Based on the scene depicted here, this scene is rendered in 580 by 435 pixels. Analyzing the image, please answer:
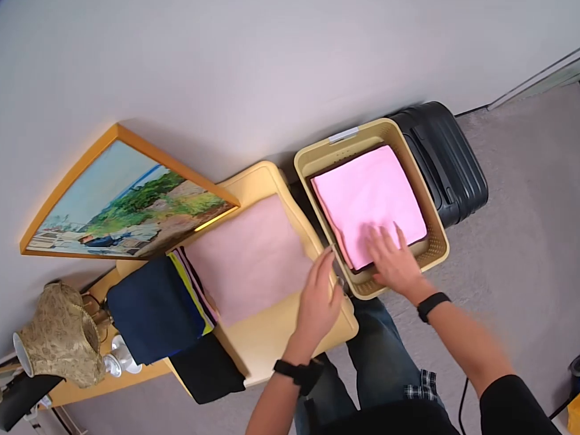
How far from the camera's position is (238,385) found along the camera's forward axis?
2.031 feet

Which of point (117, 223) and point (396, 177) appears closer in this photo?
point (117, 223)

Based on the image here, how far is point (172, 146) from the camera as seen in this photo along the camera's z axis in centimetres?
42.4

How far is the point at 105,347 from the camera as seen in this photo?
2.638ft

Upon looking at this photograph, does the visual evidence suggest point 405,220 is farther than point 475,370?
Yes

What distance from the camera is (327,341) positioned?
2.020ft

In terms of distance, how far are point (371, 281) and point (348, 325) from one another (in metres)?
0.122

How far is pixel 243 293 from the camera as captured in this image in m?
0.627

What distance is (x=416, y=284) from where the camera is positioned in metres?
0.452

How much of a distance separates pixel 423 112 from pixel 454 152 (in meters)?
0.138

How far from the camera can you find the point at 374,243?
531 millimetres

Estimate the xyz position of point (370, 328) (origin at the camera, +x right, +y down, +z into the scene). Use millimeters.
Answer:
(257, 366, 815)

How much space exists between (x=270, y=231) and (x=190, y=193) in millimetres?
209

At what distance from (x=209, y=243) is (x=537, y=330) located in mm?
1895

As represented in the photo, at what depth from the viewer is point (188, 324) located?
52.7 centimetres

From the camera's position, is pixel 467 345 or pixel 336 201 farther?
pixel 336 201

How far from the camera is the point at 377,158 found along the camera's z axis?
1.970ft

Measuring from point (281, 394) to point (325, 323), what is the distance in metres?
0.139

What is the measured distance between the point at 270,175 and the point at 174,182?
0.272m

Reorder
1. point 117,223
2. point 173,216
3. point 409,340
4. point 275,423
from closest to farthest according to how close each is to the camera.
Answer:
1. point 275,423
2. point 117,223
3. point 173,216
4. point 409,340

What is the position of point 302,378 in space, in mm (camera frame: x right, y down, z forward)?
(12, 263, 393)

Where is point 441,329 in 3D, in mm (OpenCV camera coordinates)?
(239, 179, 360)

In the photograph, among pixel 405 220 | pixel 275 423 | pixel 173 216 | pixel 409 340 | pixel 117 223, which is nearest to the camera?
pixel 275 423
